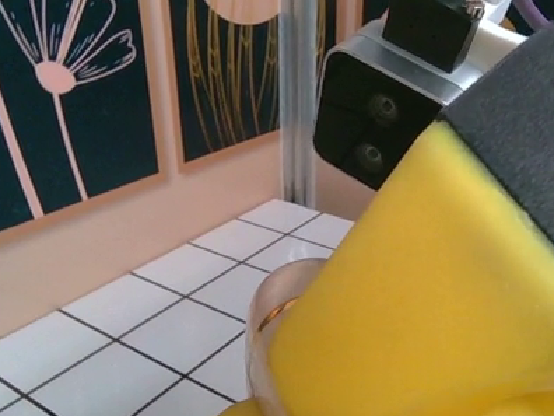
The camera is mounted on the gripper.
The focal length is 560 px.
<question>What's the camera's distance to the surface at [132, 116] (centimeters)? Round it.</question>
<answer>67cm</answer>
<question>What's the camera's distance to the surface at [409, 230] (centimeters)? Round it.</question>
<answer>6cm</answer>
<question>What's the camera's distance to the surface at [544, 118] (centimeters)? Round it.</question>
<answer>7cm</answer>
